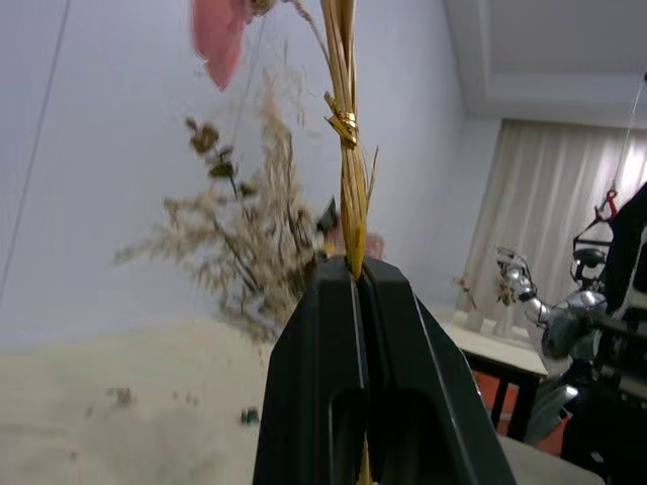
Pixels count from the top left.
the point at [70, 113] distance from lens: 512 millimeters
nearer to lens (the point at [381, 302] / the point at [349, 153]): the point at [381, 302]
depth order the point at [42, 124] vs the point at [421, 330] - farther: the point at [42, 124]
the point at [42, 51] camera distance: 471 millimeters
line length the point at [381, 302] to the point at [349, 153]: 39 millimeters
the point at [70, 85] observed depth: 504 millimeters
